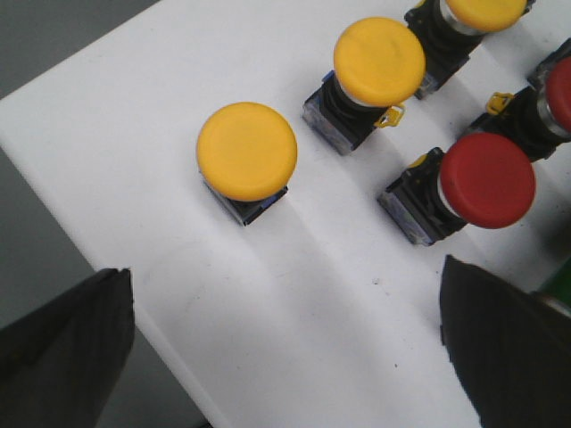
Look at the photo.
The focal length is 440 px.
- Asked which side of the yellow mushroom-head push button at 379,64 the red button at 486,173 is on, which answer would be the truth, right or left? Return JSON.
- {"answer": "right"}
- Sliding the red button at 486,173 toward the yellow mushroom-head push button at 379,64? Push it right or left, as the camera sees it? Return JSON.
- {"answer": "left"}
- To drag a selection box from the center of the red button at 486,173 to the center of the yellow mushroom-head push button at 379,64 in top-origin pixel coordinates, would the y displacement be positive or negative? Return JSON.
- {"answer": "negative"}
